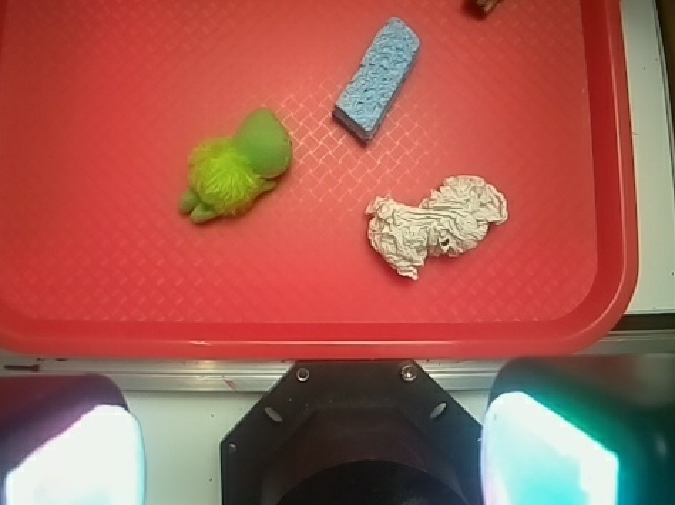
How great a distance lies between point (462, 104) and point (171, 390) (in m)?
0.249

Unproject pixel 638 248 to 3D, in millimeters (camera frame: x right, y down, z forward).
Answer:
(177, -2, 279)

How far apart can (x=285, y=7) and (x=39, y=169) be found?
0.605 feet

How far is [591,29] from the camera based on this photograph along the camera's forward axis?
290mm

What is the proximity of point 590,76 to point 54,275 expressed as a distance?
1.159 feet

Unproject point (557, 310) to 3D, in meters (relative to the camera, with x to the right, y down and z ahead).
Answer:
(0.132, 0.035, 0.290)

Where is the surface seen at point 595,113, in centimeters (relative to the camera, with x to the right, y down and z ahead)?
(16.0, -8.6, 29.1)

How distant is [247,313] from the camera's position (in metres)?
0.277

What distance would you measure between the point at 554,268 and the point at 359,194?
126 millimetres

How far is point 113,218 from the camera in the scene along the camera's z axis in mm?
273

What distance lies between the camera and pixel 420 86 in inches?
11.31

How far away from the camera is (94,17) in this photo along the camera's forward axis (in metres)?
0.274

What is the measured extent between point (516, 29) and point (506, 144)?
0.248ft

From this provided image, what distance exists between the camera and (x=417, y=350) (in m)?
0.264

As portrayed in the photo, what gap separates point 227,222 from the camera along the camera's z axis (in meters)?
0.278

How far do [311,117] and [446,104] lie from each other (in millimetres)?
83

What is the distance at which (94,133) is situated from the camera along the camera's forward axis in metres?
0.273

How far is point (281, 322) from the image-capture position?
278 mm
